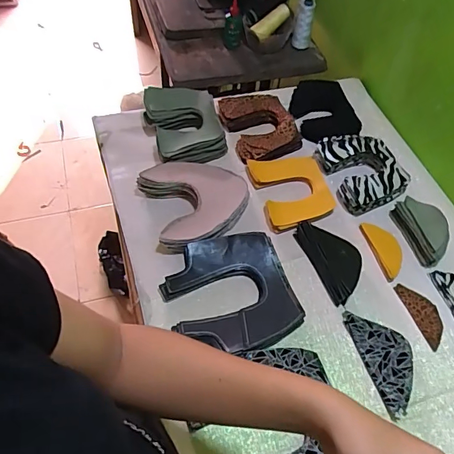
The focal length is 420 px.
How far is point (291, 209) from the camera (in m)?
0.76
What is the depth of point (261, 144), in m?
0.85
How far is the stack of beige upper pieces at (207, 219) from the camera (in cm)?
72.9
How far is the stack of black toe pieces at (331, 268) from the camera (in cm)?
69.2
